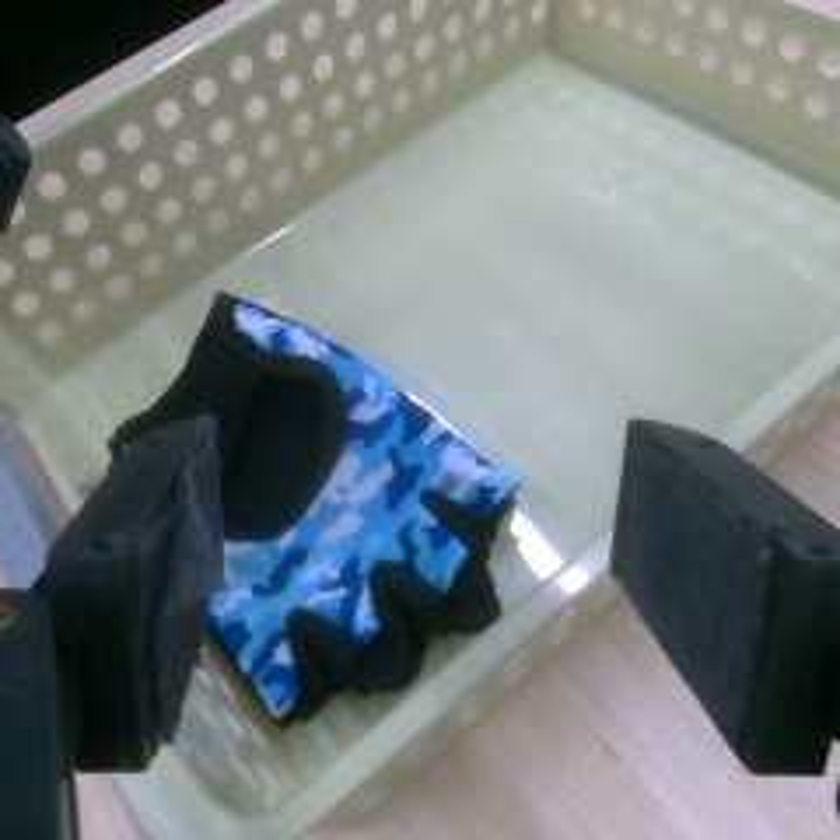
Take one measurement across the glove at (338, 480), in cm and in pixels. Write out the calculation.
True span ≈ 8.5 cm
Edge pixels: (215, 635), (405, 397)
Span in pixels = √((405 - 215)² + (635 - 397)²) = 305 px
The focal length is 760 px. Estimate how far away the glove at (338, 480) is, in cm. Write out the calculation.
Depth = focal length × true span / span in pixels = 760 × 8.5 / 305 = 21.2 cm
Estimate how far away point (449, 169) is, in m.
0.310
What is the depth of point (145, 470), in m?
0.082
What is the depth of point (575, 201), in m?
0.289
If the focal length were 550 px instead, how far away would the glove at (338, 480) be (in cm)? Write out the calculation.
Depth = focal length × true span / span in pixels = 550 × 8.5 / 305 = 15.3 cm
